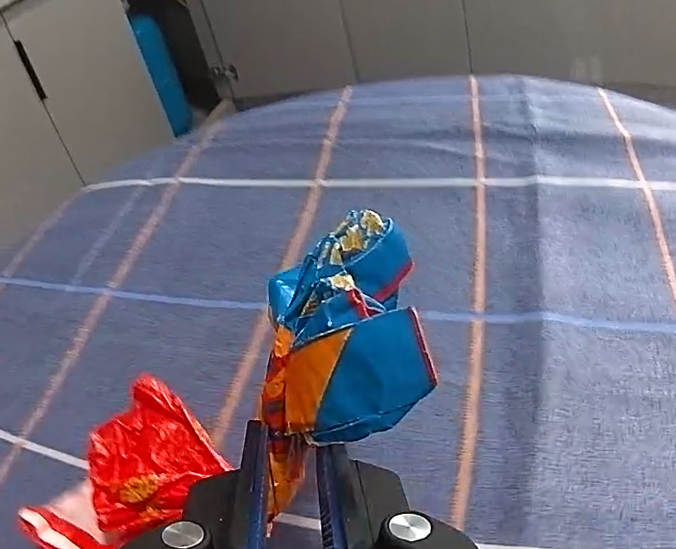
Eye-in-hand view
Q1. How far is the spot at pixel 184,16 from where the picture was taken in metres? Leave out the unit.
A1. 1.632

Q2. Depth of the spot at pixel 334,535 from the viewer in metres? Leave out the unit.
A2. 0.077

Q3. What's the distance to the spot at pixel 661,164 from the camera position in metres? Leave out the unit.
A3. 0.250

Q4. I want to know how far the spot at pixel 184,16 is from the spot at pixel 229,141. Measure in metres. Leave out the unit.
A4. 1.587

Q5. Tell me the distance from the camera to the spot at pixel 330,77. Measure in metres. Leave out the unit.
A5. 1.701

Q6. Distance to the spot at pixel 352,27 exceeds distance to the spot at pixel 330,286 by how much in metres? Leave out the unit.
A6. 1.452

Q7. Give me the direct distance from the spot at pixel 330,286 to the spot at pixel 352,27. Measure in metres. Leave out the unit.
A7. 1.654

